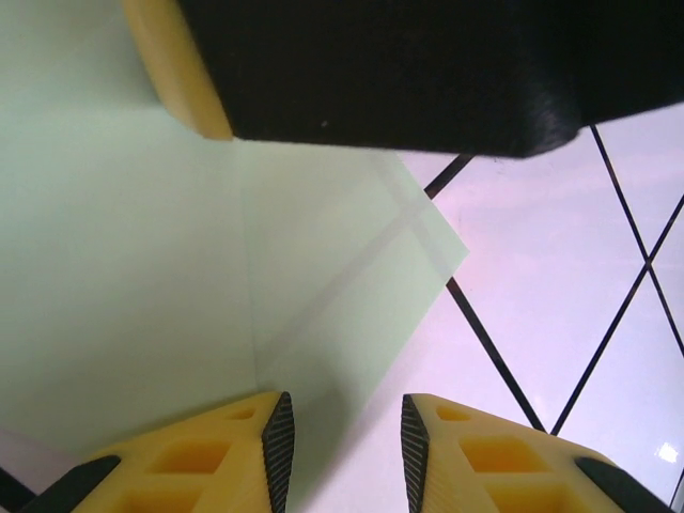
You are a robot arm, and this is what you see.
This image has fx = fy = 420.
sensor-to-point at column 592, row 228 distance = 17 centimeters
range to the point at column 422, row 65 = 4 centimeters
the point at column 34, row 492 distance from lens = 7 centimeters
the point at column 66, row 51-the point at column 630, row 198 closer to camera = the point at column 66, row 51
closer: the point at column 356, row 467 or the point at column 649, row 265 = the point at column 356, row 467
